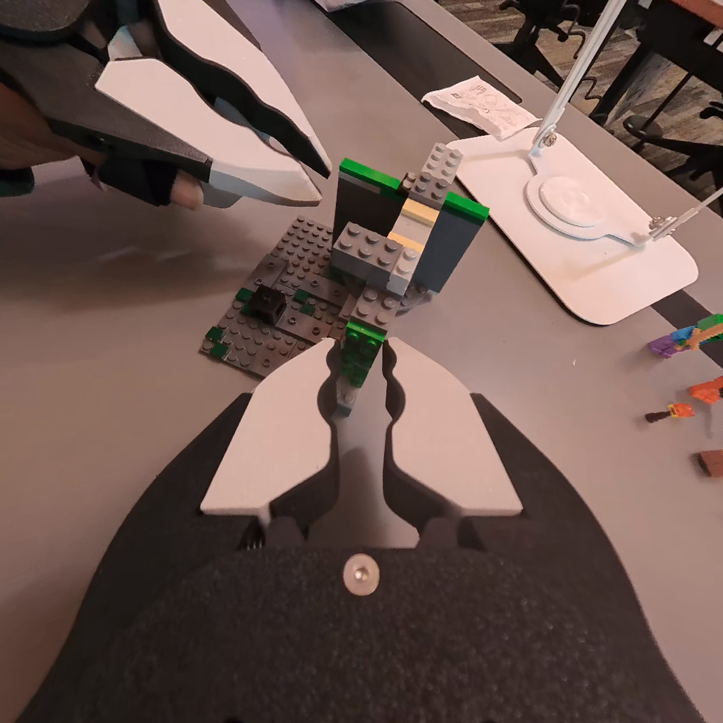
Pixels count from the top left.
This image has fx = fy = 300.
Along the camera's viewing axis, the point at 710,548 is 6.9 inches out.
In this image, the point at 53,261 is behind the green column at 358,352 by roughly 2.2 inches.
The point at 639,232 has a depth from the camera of 11.1 inches.
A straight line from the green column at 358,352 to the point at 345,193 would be 3.6 inches long.
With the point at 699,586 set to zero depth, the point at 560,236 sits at 3.9 inches.
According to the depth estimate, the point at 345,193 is 6.5 inches from the camera.
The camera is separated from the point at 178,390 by 6.7 inches.
